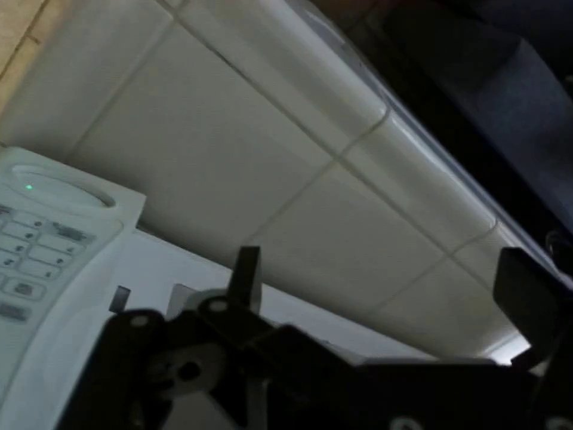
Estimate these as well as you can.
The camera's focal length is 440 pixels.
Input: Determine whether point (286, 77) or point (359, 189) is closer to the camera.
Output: point (286, 77)
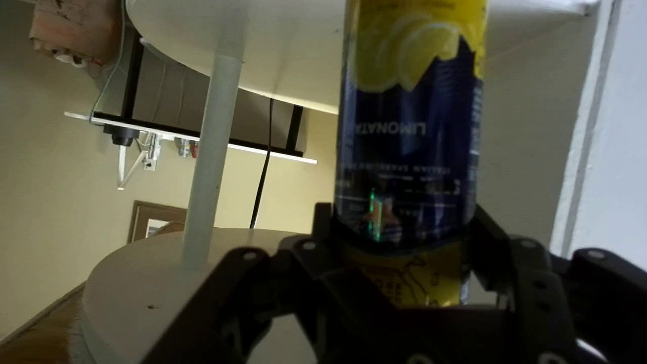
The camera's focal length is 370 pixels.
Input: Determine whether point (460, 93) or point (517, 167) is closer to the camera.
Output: point (460, 93)
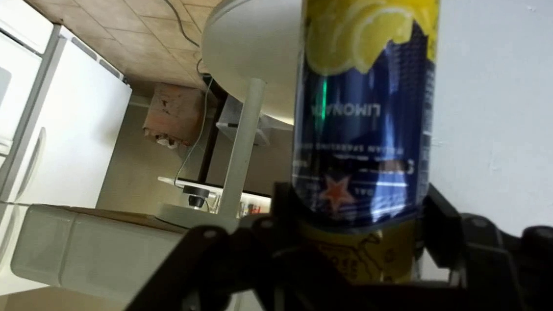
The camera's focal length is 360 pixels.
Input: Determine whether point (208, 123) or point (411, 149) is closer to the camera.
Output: point (411, 149)
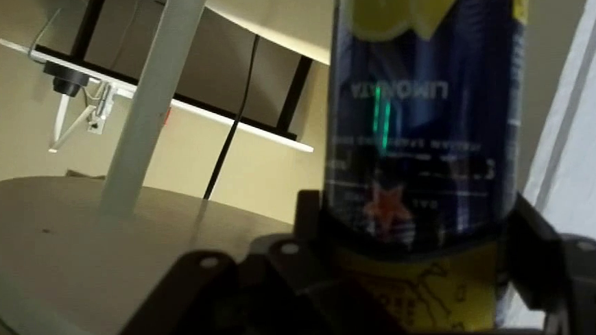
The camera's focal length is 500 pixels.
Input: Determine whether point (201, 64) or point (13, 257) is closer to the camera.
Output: point (13, 257)
